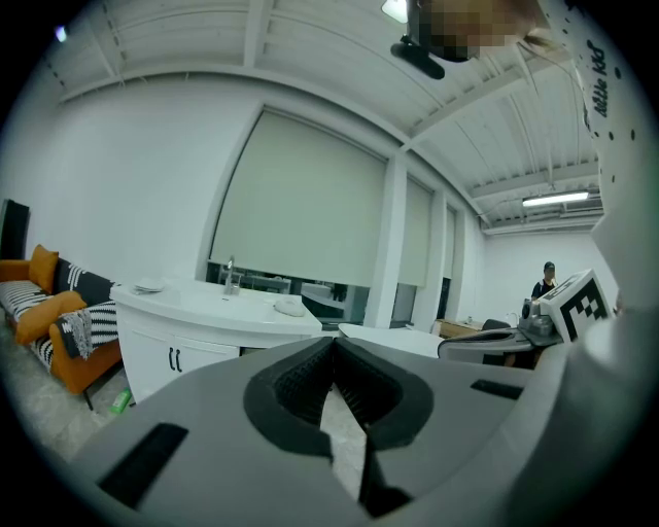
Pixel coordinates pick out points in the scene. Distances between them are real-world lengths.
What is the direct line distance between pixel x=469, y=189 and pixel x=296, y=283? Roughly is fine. 3.4 m
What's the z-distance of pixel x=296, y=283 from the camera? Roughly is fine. 1.4 m
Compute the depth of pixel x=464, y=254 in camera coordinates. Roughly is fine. 2.3 m
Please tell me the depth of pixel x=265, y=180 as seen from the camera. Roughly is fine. 1.2 m
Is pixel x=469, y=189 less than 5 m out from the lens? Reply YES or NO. YES
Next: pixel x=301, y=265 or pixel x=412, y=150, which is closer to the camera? pixel x=301, y=265
